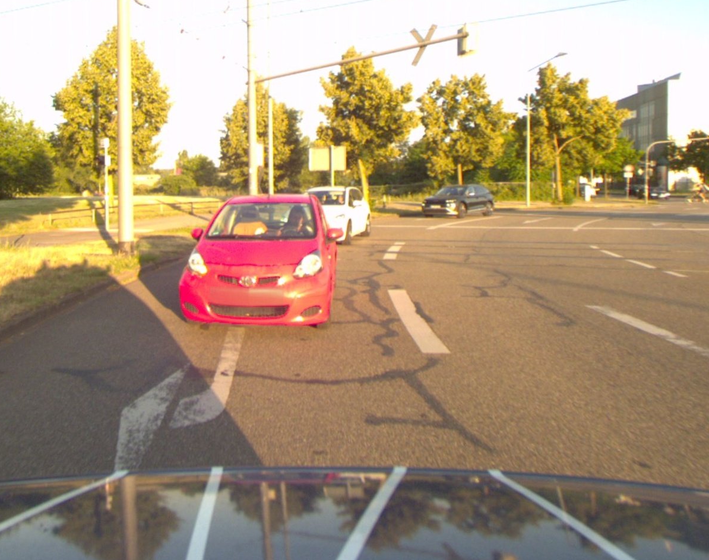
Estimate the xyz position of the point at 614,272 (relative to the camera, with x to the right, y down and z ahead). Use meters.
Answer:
(4.34, -0.23, 10.99)

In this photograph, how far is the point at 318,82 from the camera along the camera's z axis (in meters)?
29.8

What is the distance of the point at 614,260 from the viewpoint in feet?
41.4

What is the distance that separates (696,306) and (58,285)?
897 centimetres

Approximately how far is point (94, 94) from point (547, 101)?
33.4 metres

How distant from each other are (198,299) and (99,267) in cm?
552

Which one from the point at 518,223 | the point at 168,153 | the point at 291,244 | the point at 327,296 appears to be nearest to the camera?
the point at 327,296

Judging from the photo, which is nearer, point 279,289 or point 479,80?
point 279,289

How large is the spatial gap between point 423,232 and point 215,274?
1455cm

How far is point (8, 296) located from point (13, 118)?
47.5 meters

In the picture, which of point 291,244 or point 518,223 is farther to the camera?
point 518,223

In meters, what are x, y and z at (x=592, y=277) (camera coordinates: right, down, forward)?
(3.77, -0.13, 10.41)

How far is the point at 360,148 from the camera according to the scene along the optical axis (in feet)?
100

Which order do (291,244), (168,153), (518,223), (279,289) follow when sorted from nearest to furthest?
(279,289), (291,244), (518,223), (168,153)

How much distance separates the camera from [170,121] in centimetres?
2513

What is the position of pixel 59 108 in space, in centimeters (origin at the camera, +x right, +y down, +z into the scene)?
(-1400, -805, 2261)

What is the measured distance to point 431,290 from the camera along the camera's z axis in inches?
351

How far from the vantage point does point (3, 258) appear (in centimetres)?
1041

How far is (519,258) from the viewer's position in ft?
42.2

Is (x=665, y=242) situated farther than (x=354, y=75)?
No

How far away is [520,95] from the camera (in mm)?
45152

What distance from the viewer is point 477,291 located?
903cm

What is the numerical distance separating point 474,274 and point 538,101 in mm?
37713
